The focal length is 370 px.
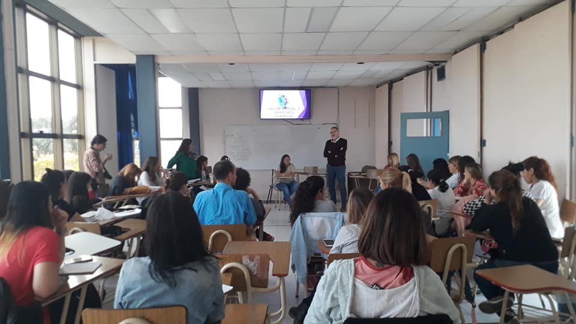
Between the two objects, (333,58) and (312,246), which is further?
(333,58)

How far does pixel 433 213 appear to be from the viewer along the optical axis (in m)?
3.83

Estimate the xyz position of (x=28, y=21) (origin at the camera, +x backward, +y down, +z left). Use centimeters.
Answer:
(-532, -199, 369)

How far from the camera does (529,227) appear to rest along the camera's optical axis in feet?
8.71

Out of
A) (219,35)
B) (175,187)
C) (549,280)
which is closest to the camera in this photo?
(549,280)

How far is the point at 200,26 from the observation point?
4859 millimetres

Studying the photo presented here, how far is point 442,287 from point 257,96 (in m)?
9.03

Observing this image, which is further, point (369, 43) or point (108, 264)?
point (369, 43)

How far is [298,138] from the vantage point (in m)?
9.91

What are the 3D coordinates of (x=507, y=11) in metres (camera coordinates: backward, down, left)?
(-4.44, -1.79, -2.60)

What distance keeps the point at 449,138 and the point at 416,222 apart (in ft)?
19.5

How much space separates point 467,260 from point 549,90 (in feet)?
8.77

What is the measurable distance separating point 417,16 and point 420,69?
11.0 ft

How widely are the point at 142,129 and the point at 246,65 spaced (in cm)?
227

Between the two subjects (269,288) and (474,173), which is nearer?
(269,288)

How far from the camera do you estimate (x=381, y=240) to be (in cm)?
130

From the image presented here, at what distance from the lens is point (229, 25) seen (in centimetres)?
483

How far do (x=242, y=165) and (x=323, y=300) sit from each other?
8.81 meters

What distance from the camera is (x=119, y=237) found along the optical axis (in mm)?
2955

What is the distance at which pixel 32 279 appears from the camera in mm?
1709

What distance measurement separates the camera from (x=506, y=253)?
8.88ft

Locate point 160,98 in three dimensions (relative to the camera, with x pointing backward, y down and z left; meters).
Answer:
(-9.62, -1.63, 3.28)

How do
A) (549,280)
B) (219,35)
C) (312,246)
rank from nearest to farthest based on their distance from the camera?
(549,280), (312,246), (219,35)
